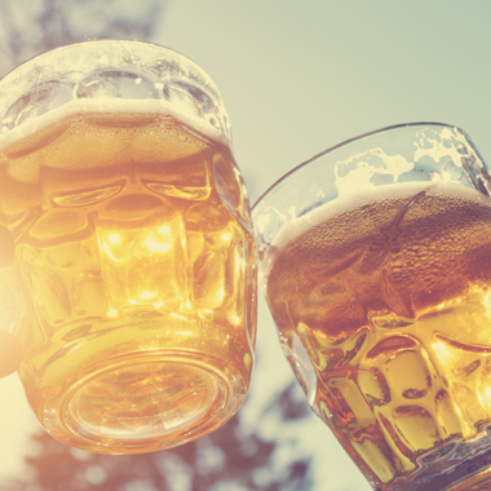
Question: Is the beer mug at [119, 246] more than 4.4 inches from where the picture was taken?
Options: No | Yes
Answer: Yes

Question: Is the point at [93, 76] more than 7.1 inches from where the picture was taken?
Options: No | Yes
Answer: Yes

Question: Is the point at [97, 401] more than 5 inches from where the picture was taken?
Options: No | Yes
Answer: Yes

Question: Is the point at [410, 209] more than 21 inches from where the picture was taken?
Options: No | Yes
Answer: No

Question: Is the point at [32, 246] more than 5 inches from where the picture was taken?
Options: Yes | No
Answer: Yes

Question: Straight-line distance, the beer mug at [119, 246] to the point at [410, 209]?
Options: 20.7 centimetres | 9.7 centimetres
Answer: 9.7 centimetres

